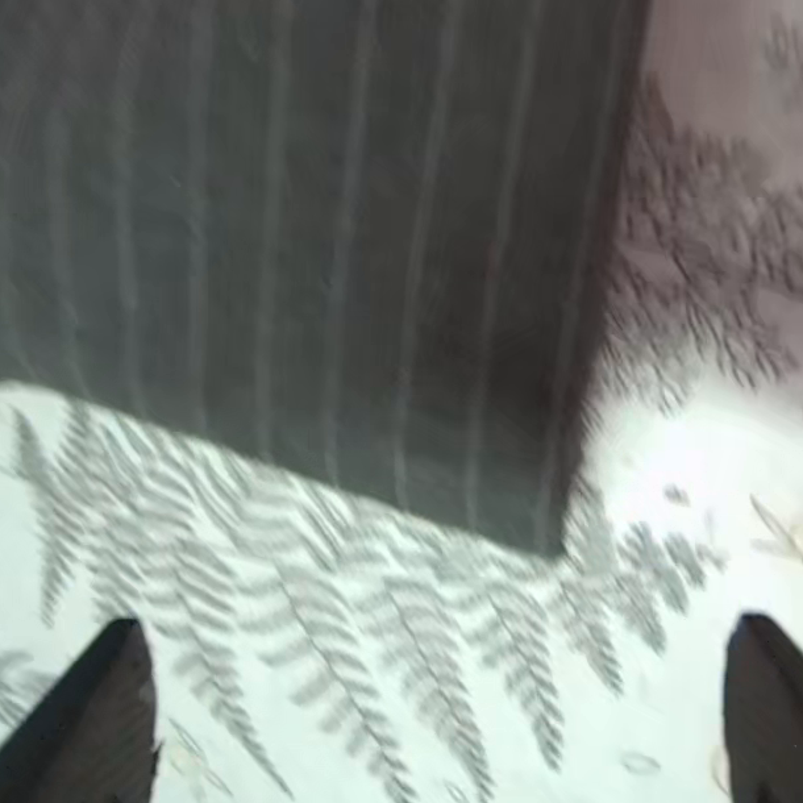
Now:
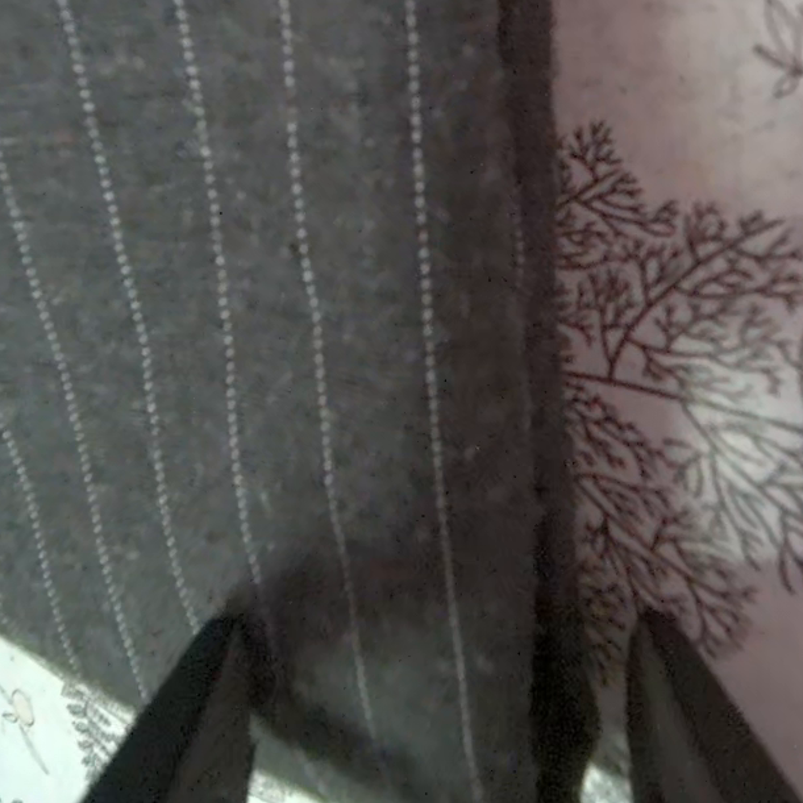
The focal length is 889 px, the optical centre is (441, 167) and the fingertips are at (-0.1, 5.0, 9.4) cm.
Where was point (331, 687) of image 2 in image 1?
[451, 415]
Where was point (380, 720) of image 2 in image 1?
[485, 433]
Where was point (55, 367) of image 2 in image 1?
[266, 183]
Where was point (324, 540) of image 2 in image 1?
[477, 315]
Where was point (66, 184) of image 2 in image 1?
[334, 55]
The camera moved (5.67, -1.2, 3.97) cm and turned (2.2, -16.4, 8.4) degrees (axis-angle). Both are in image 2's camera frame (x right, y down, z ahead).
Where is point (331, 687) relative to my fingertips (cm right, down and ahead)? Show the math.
In image 1: (451, 415)
Lens distortion: small
Without the rotation = (451, 415) rotated by (-2.2, 16.4, -8.4) degrees = (757, 442)
Parallax in x = 757 − 331 = 426 px
Pixels from centre = 757 − 441 = 316 px
Depth = (focal length × move right − pixels from centre × move ahead) ÷ parallax = (889 × 5.67 − 316 × 3.97) ÷ 426 = (5040.63 − 1254.52) ÷ 426 = 3786.11 ÷ 426 = 8.9 cm
Right of the camera ≈ -1.1 cm
Down from the camera ≈ 4.9 cm
From the fingertips = (right, down, depth) − fingertips = (-1.1, 4.9, 8.9) − (-0.1, 5.0, 9.4) = (-1.0, -0.1, -0.5) cm
Would the fingertips close on that exact spot? yes
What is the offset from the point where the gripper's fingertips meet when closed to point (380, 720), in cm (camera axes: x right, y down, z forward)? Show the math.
In image 1: (485, 433)
Lens distortion: small
Without the rotation = (485, 433) rotated by (-2.2, 16.4, -8.4) degrees = (798, 460)
Parallax in x = 798 − 380 = 418 px
Pixels from centre = 798 − 441 = 357 px
Depth = (focal length × move right − pixels from centre × move ahead) ÷ parallax = (889 × 5.67 − 357 × 3.97) ÷ 418 = (5040.63 − 1417.29) ÷ 418 = 3623.34 ÷ 418 = 8.7 cm
Right of the camera ≈ -0.6 cm
Down from the camera ≈ 5.1 cm
From the fingertips = (right, down, depth) − fingertips = (-0.6, 5.1, 8.7) − (-0.1, 5.0, 9.4) = (-0.5, 0.1, -0.7) cm
Would the fingertips close on that exact spot? yes
